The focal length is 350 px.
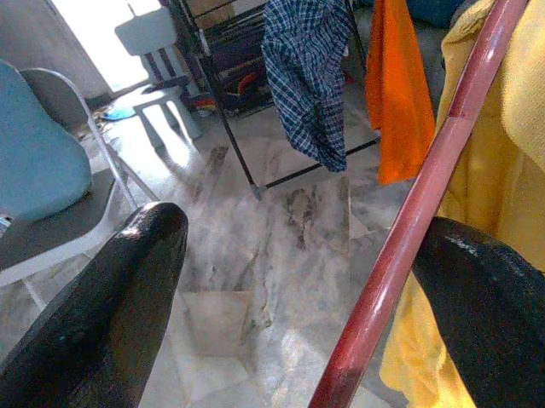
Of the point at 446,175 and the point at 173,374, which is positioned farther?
the point at 173,374

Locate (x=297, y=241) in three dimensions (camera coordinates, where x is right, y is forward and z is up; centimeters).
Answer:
(7.9, 111.4, -12.1)

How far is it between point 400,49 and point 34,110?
0.91 meters

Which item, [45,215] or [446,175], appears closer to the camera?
[446,175]

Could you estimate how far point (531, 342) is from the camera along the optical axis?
0.06 m

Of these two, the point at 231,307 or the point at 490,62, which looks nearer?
the point at 490,62

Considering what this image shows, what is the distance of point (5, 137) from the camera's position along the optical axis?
2.934 ft

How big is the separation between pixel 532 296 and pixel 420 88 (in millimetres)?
796

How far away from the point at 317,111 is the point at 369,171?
53.7 centimetres

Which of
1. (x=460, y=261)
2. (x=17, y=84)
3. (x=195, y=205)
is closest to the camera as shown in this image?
(x=460, y=261)

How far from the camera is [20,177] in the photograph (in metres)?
0.91

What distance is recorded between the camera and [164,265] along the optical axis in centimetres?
8.2

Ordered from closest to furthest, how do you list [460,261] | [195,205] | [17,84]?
1. [460,261]
2. [17,84]
3. [195,205]

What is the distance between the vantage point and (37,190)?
3.016ft

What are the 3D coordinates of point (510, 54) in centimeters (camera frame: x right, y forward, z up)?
(7.3, 10.5, 4.6)

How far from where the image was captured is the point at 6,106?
0.89 metres

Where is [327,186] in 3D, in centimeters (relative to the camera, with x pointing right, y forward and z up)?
(19.9, 126.4, 6.2)

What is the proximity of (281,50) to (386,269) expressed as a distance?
0.69 m

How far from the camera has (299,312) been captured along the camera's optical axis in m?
0.94

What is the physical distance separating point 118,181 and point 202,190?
0.52 m

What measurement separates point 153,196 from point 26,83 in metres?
0.47

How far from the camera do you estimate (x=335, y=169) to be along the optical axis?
2.814 ft

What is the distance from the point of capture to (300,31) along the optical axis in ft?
2.27
